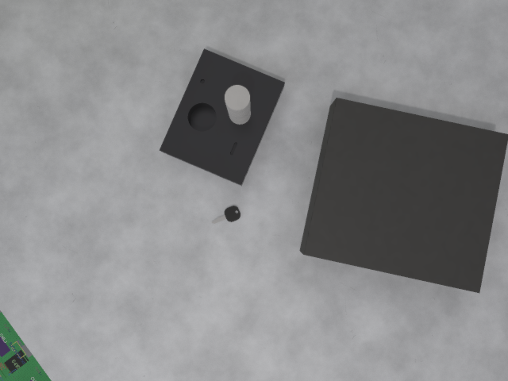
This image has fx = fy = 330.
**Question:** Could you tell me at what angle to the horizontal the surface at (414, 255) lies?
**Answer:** 0°

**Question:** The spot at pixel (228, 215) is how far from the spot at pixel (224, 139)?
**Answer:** 105 millimeters

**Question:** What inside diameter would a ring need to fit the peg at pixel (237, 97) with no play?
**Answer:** 30 millimeters

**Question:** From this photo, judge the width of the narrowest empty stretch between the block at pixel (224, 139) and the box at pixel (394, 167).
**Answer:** 71 millimeters

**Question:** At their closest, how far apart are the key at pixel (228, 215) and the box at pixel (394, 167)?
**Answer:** 91 millimeters

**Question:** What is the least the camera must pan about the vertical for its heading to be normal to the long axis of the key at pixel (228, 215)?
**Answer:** 23°

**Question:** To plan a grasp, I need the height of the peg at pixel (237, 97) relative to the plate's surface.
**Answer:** 68 millimeters

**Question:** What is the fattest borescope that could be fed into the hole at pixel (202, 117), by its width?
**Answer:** 39 millimeters

